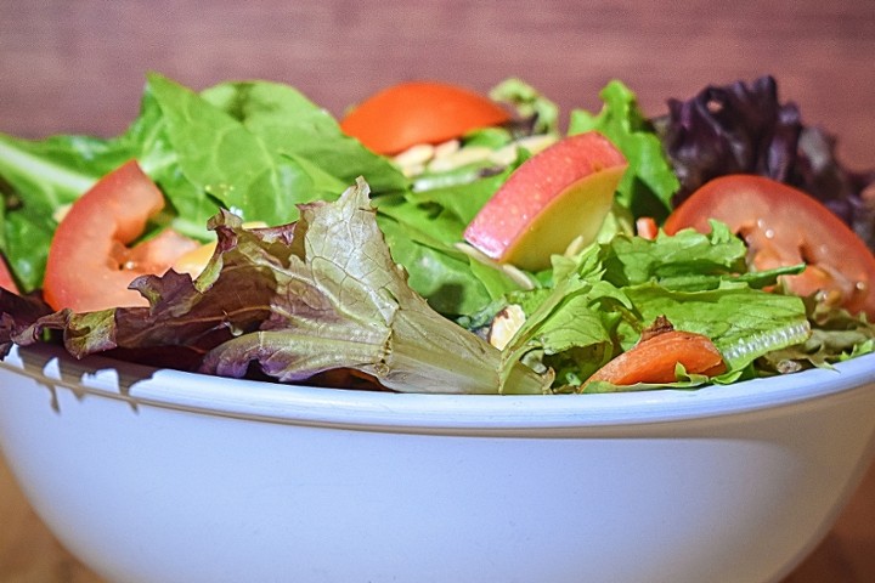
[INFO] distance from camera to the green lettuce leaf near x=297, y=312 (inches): 13.8
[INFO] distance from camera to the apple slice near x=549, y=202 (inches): 16.2
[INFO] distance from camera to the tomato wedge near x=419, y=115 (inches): 20.1
